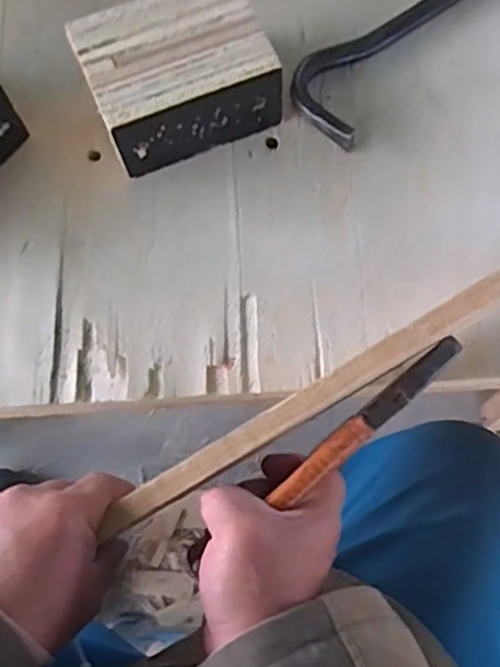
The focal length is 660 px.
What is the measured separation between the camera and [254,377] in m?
0.435

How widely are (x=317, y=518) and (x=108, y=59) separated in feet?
1.075

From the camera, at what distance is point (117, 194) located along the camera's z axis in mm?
493

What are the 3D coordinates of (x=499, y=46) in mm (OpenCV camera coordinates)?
(190, -217, 508)

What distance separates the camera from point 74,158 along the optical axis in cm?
50.7

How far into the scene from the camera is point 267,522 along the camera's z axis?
342 mm

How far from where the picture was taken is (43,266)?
0.475 meters

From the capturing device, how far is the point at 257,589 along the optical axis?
32.7 centimetres

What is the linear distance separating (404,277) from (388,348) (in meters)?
0.102

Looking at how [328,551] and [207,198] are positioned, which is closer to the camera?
[328,551]

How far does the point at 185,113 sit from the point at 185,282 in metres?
0.112

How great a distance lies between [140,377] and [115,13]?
247 mm

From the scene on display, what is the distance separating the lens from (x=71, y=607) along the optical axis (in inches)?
13.77

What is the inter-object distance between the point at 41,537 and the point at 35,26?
0.414 m

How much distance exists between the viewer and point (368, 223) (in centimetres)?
46.7

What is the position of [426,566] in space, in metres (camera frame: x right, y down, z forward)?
(0.130, 0.173, 0.475)

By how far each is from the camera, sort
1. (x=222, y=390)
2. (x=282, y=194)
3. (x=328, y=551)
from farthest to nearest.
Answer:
(x=282, y=194)
(x=222, y=390)
(x=328, y=551)

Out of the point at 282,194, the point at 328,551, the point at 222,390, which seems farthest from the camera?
the point at 282,194

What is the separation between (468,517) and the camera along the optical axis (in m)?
0.499

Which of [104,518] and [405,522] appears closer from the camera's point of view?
[104,518]

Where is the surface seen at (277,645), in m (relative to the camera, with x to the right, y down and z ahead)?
(0.013, 0.154, 0.317)
